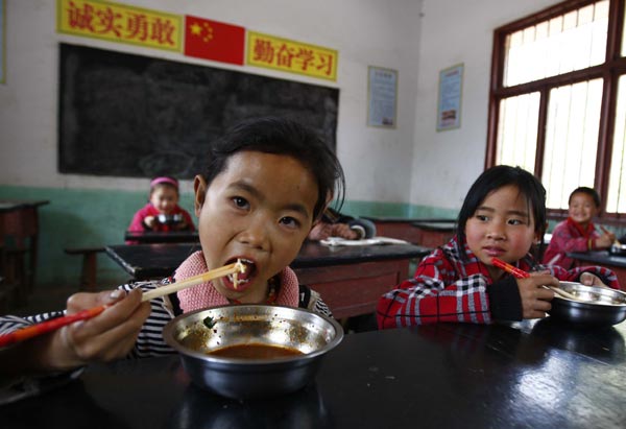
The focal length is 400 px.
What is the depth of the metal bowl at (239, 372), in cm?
67.5
